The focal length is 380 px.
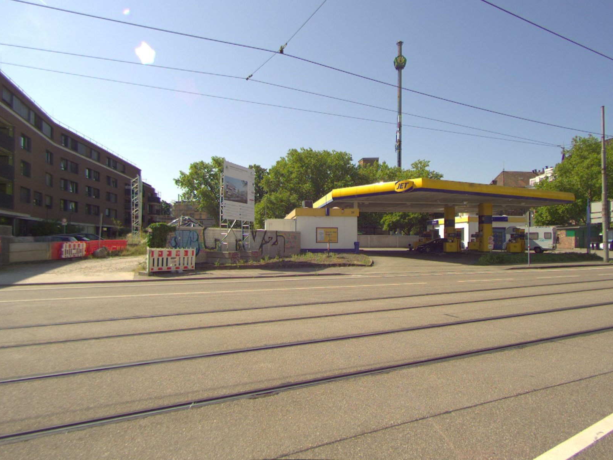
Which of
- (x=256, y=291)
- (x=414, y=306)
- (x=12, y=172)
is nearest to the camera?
(x=414, y=306)

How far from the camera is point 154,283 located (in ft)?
40.1

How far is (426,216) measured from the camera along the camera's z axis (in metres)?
65.1

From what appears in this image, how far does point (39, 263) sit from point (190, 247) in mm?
8331

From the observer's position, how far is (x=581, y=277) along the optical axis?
14.5 meters

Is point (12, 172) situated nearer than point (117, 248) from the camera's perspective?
No

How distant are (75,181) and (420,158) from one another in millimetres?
62242

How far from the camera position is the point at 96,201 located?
66.1 metres

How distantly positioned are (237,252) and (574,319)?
16.2 m

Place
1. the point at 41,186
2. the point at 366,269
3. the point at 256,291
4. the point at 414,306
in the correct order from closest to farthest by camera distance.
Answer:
the point at 414,306 < the point at 256,291 < the point at 366,269 < the point at 41,186

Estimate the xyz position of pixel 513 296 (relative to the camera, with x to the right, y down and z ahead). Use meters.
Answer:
(5.19, 1.62, 9.57)

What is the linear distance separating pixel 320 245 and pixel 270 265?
12329 millimetres

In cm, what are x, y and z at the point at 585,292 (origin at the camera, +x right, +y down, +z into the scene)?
(758, 163, 1041)

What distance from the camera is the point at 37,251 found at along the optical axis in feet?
68.0

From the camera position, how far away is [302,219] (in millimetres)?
30898

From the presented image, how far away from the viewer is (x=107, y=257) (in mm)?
22373

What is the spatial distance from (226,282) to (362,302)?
5.42m

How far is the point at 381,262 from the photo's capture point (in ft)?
73.5

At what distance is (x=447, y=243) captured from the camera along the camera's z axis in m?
35.7

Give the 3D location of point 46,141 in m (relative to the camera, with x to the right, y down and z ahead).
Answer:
(-34.98, -11.41, 50.06)

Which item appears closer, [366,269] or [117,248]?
[366,269]

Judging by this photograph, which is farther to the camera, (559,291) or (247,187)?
(247,187)

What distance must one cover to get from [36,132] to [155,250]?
43.1 m
